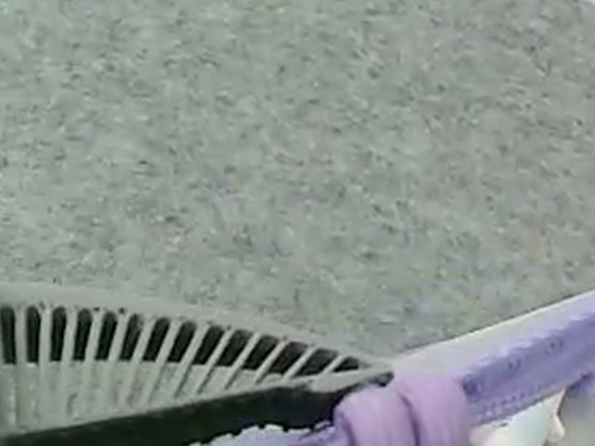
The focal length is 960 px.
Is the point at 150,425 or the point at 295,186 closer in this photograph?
the point at 150,425

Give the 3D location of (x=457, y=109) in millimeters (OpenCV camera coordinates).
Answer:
(72, -51, 435)

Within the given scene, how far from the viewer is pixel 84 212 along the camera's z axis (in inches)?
15.53

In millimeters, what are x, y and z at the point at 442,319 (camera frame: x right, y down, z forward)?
(56, 37, 370)

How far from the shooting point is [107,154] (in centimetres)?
41.2

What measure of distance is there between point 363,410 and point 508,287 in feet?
0.91

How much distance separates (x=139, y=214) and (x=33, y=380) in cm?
25.6

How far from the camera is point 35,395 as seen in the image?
0.458 ft

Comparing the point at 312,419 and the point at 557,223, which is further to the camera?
the point at 557,223

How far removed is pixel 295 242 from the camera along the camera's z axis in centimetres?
38.9

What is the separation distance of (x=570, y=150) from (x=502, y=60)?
0.193 feet

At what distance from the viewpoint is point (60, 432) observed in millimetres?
140

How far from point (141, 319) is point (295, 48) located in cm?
31.6

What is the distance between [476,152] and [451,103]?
2.9 cm

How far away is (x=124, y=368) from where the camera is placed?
0.15 m

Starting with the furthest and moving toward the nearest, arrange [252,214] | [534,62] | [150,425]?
1. [534,62]
2. [252,214]
3. [150,425]

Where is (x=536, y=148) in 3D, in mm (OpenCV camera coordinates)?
(106, -34, 424)

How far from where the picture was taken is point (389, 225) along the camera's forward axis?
39.6 cm

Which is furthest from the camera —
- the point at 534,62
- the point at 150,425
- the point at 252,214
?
the point at 534,62

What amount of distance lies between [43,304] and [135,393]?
18 millimetres

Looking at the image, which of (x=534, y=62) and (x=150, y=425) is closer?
(x=150, y=425)

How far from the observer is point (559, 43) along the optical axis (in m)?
0.46

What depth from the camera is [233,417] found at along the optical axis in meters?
0.15
